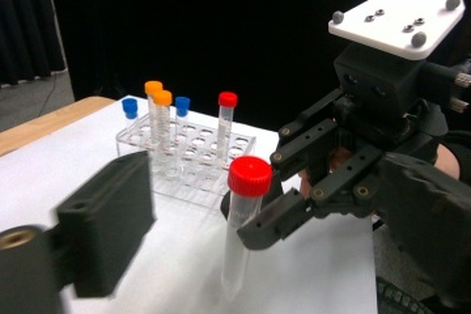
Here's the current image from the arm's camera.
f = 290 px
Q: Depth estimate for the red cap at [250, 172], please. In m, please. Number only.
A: 0.138
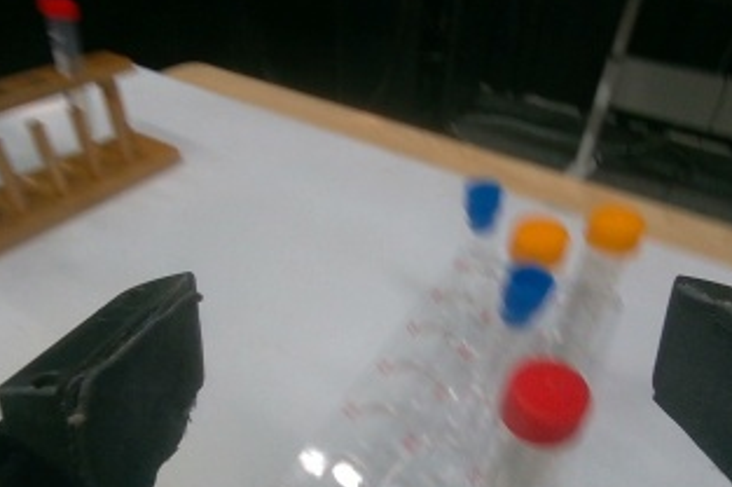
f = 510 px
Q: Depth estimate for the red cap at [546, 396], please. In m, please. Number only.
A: 0.123
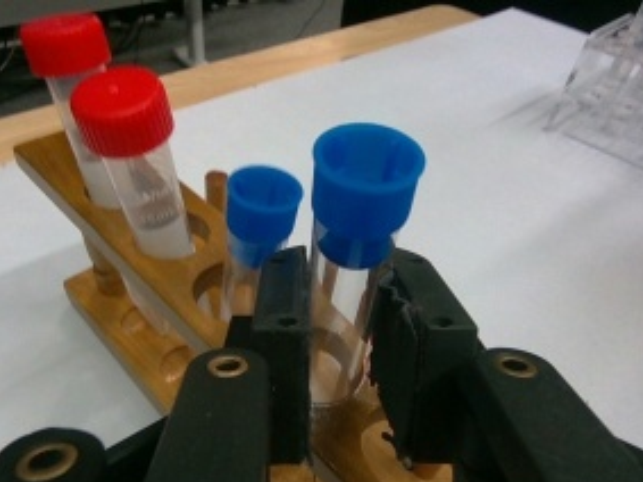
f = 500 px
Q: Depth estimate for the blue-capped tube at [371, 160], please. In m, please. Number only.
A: 0.069
